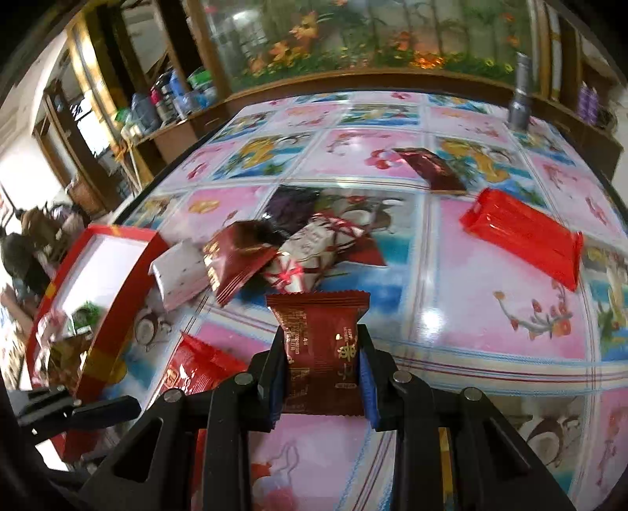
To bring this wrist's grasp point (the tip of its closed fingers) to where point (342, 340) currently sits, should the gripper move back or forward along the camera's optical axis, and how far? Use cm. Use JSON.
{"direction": "back", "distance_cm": 2.8}

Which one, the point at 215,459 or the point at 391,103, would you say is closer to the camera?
the point at 215,459

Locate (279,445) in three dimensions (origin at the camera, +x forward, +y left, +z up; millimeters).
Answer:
(99, 21, -89)

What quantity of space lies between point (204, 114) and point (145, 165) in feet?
2.764

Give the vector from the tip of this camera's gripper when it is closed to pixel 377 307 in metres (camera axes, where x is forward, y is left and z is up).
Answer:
(0.007, -0.032, 0.015)

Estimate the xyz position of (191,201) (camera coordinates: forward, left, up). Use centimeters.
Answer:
(26.7, 16.4, 8.7)

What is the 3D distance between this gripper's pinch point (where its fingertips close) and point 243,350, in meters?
0.050

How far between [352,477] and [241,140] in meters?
0.462

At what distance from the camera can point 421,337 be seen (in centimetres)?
12.0

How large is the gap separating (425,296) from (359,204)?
96 millimetres

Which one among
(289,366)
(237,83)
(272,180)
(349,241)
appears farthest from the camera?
(237,83)

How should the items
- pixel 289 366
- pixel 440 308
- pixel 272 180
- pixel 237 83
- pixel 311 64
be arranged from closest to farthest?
pixel 289 366 → pixel 440 308 → pixel 272 180 → pixel 311 64 → pixel 237 83

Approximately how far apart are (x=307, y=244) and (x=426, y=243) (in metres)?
0.083

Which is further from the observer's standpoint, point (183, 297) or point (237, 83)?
point (237, 83)

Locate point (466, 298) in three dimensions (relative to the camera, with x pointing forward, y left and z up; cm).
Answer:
(12.7, -8.8, -1.7)

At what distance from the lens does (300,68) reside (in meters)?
0.913

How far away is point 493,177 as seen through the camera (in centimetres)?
18.8

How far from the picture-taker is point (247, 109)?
496 mm

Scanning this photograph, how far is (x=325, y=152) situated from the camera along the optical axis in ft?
0.871

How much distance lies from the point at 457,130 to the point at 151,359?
0.438 metres

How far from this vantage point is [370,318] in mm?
134

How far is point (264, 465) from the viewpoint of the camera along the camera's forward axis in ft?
0.302

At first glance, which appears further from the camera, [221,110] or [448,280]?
[221,110]

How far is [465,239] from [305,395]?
147 mm

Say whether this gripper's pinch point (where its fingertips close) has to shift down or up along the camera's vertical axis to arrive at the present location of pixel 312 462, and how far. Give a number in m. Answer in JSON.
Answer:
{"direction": "down", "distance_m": 0.058}

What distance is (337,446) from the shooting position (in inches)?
3.72

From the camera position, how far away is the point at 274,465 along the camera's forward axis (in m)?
0.092
